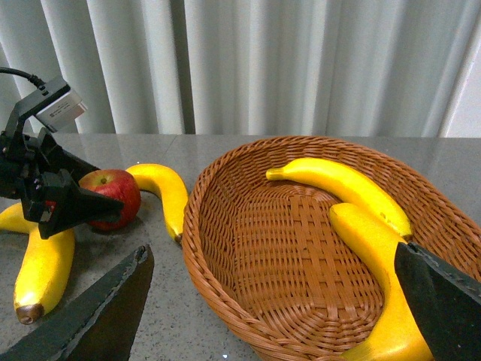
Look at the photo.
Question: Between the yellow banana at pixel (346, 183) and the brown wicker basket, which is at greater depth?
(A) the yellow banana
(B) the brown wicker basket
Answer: A

